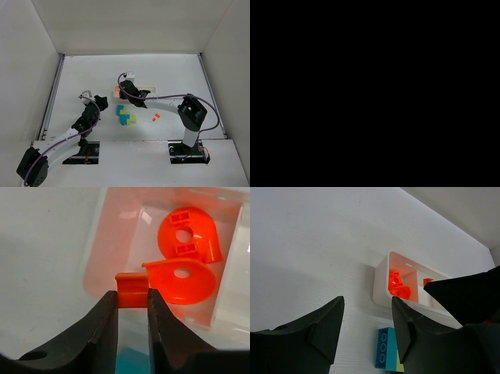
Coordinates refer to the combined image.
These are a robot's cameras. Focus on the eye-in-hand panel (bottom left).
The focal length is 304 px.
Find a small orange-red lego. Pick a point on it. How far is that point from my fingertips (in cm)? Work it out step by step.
Where the fingertips would meet: pixel (133, 296), depth ≈ 14.9 cm
Small orange-red lego: pixel (132, 287), depth ≈ 15.0 cm
Ahead = object depth - fingertip depth = 15.0 - 14.9 = 0.1 cm
Right of the fingertips ≈ -0.1 cm
Down from the fingertips ≈ -0.4 cm
Distance = √(ahead² + right² + down²) = √(0.1² + (-0.1)² + (-0.4)²) = 0.4 cm
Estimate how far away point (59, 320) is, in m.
0.272
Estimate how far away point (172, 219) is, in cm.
22.9
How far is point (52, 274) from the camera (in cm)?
27.6
